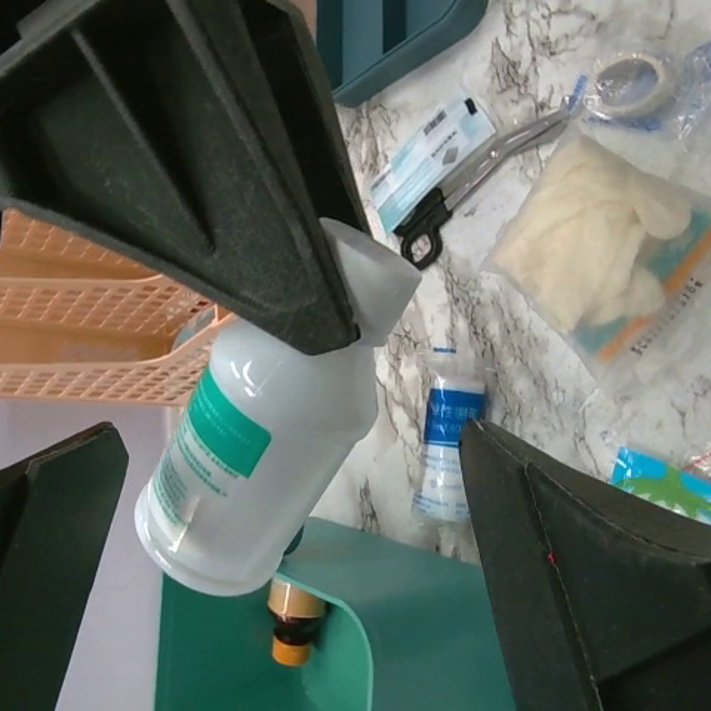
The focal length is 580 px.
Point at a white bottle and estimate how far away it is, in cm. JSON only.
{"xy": [276, 418], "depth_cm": 13.1}
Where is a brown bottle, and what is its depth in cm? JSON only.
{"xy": [295, 608], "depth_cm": 41.3}
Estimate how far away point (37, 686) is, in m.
0.102
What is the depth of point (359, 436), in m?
0.142
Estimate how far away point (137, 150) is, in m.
0.121
